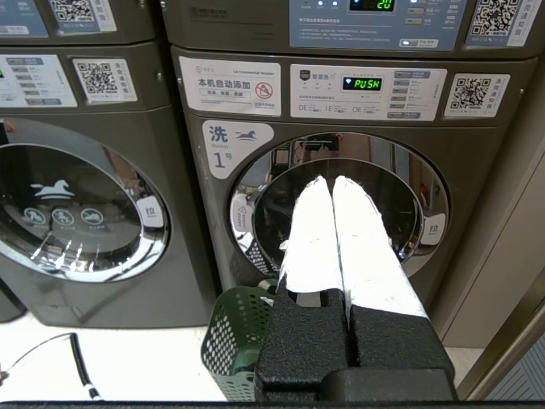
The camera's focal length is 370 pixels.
I want to know how far point 5,286 is from the camera.
=> 1313 mm.
What is the depth value of point 66,111?
=> 773 mm.
what is distance between point 533,57 and point 66,111
=> 890 mm.
Is point 298,117 nearer the camera than point 4,162, or is it the reverse?
=> Point 298,117.
In this picture, how far from the camera is point 88,141?
=> 824 mm.
So is point 533,57 further from the camera than 390 mm, would you say?
=> Yes.
So how far is point 224,153 from point 298,117?
=> 183 mm.
